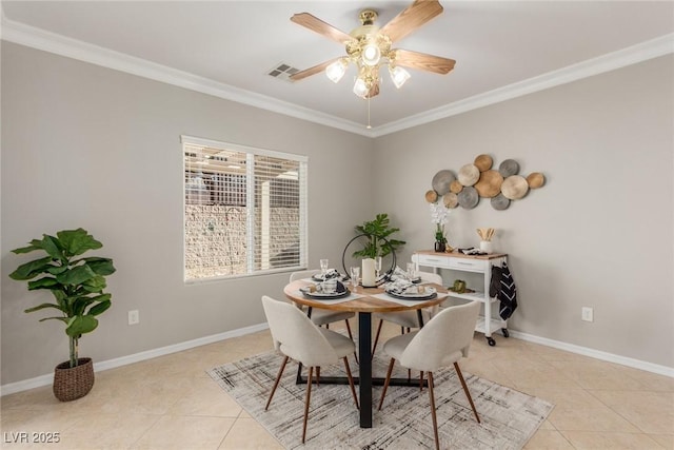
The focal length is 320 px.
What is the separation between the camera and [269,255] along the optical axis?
3.81 meters

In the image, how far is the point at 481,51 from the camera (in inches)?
104

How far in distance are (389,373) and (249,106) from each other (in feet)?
10.0

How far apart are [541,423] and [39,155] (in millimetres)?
3941

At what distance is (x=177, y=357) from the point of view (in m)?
2.93

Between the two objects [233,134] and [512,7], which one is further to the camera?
[233,134]

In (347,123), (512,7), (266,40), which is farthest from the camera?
(347,123)

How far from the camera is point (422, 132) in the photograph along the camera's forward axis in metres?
4.26

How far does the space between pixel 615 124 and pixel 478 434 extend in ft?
9.23

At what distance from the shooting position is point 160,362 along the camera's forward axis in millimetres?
2840

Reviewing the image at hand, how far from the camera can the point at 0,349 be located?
7.47 feet

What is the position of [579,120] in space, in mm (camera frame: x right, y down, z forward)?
(2278, -978, 2988)

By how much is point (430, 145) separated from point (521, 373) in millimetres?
2763

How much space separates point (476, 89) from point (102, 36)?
343 cm

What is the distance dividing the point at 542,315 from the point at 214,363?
321 cm

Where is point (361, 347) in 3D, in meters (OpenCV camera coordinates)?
(0.15, 0.74, 1.92)

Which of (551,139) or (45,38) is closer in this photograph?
(45,38)

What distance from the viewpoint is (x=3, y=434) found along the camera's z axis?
1874mm

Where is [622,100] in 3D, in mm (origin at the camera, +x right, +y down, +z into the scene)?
(2476, -1076, 2758)

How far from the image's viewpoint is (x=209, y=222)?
332 centimetres

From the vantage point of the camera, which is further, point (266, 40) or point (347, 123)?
point (347, 123)

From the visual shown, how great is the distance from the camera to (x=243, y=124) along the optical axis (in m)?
3.54

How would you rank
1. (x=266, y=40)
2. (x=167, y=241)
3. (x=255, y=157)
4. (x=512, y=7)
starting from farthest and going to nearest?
(x=255, y=157)
(x=167, y=241)
(x=266, y=40)
(x=512, y=7)
